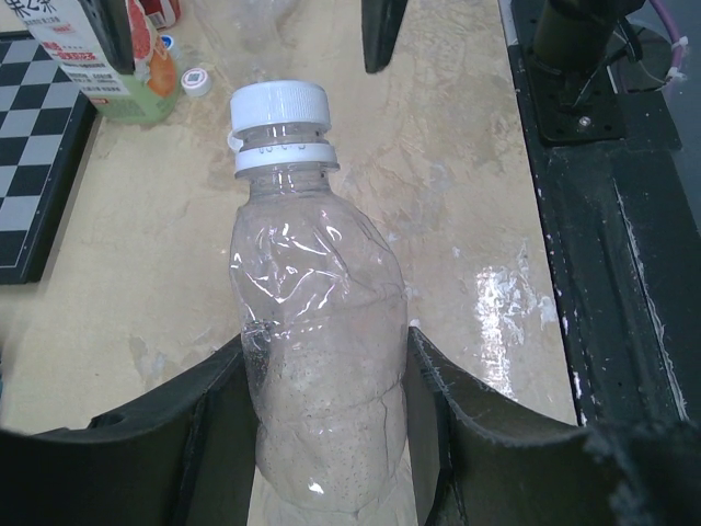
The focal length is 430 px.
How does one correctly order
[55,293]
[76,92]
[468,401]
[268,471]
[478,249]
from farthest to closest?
[76,92] → [55,293] → [478,249] → [268,471] → [468,401]

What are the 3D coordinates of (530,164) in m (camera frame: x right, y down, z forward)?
(0.152, -0.089, 0.373)

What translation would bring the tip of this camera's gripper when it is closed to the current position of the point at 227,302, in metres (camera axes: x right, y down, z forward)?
(-0.098, 0.005, 0.201)

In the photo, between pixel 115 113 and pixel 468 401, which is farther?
pixel 115 113

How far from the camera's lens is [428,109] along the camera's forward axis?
41.0 cm

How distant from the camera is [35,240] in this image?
0.369 meters

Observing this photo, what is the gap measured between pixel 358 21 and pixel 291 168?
1.408 ft

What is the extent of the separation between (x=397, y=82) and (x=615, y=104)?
7.88 inches

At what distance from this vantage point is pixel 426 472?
0.306ft

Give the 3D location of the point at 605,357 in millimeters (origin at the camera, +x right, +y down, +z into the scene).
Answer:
(174, 64, 298)

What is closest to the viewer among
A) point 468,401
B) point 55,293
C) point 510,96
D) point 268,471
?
point 468,401

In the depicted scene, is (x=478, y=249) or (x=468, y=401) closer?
(x=468, y=401)

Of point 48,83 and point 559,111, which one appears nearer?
point 559,111

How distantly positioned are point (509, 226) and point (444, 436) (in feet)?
0.996

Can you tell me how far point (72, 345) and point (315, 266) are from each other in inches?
13.06

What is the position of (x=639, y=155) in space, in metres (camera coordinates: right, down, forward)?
(0.238, -0.094, 0.357)

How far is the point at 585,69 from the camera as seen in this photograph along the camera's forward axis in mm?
380

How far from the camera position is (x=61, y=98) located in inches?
17.25

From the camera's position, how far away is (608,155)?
36.1 centimetres

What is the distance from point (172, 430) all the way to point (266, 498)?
25.7 centimetres

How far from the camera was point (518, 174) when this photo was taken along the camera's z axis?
1.215 feet

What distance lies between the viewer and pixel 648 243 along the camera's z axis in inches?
12.78

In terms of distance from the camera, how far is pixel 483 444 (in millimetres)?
55

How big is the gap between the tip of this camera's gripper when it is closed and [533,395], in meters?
0.209

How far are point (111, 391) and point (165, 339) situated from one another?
56 mm

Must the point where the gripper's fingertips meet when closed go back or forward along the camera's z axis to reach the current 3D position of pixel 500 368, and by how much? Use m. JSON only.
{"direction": "forward", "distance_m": 0.158}

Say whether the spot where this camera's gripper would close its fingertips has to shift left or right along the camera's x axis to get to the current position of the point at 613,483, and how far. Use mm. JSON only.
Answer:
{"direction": "right", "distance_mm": 28}
